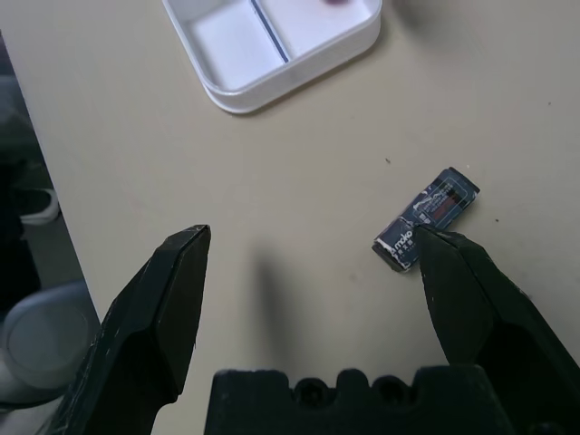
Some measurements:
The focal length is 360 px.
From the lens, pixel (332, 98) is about 0.160 meters away.
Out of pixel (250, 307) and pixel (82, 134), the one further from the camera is pixel (82, 134).
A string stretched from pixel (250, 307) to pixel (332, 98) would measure 0.098 meters.
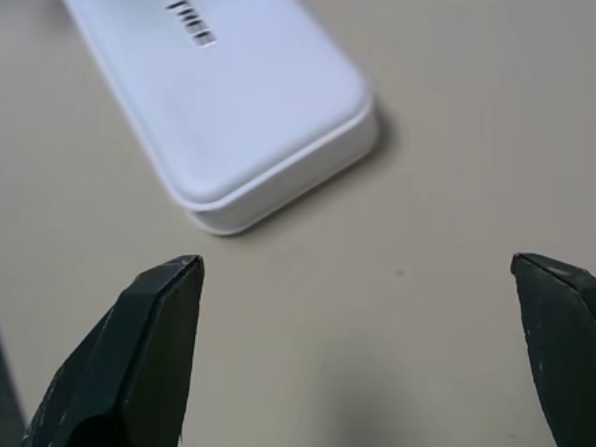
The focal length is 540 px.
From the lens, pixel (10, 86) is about 0.277 meters away.
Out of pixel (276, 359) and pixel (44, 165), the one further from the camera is pixel (44, 165).
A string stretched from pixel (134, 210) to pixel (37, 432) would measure 0.163 meters.
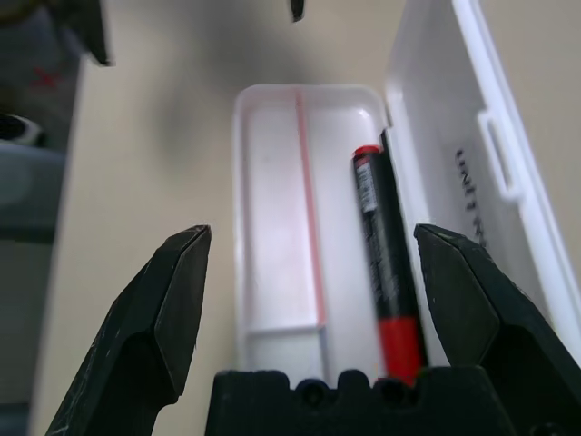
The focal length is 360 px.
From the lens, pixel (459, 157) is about 0.138 meters away.
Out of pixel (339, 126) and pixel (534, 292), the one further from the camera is pixel (339, 126).
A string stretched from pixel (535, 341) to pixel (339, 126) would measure 0.163 meters.
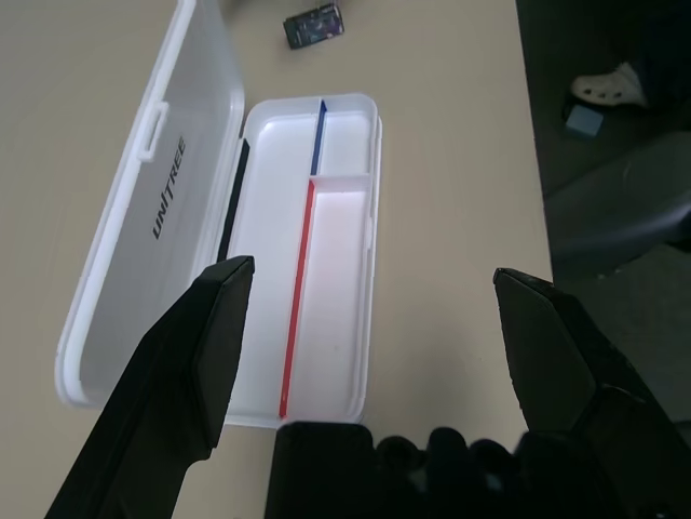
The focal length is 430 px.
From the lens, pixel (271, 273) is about 0.239 meters away.
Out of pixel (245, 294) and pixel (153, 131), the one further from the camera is pixel (153, 131).
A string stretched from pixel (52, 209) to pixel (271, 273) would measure 0.179 meters.
